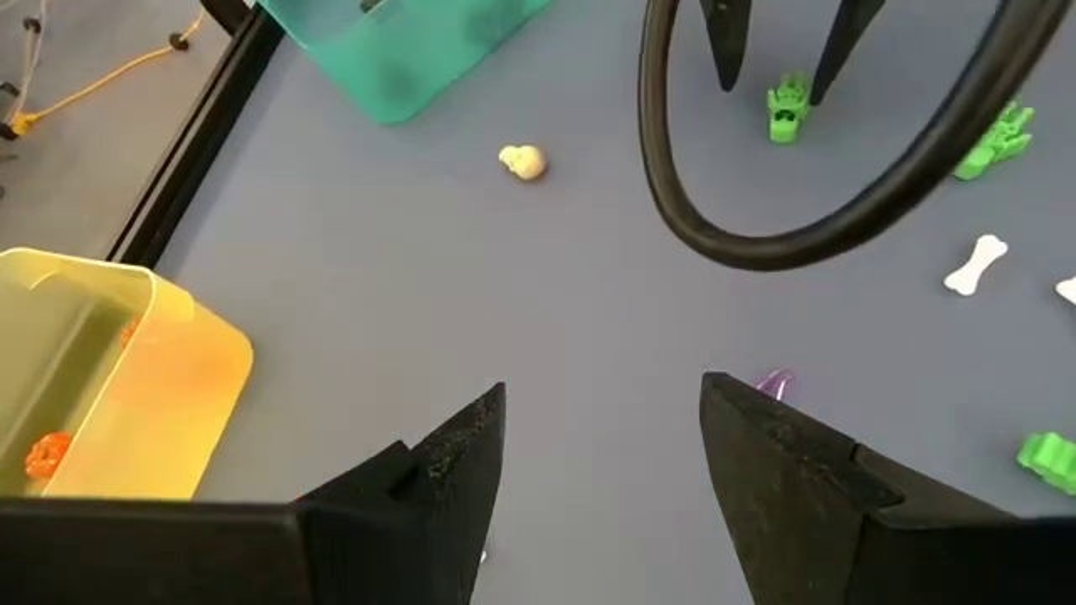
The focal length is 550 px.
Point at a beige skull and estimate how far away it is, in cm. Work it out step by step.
Position in the image: (523, 162)
Endpoints: (500, 163), (547, 163)
Apparent span = 547 - 500 = 47 px
Physical span ≈ 2.4 cm
Depth = focal length × physical span / apparent span = 550 × 2.4 / 47 = 28.1 cm
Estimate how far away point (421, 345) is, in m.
0.256
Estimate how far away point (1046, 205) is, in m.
0.201
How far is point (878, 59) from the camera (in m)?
0.246
